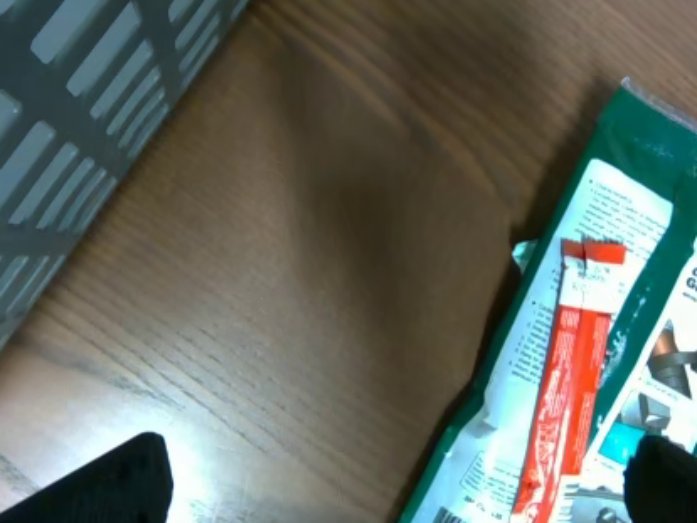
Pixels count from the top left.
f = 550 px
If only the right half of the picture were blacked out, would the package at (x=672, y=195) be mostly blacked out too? Yes.
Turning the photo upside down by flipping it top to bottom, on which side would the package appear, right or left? Right.
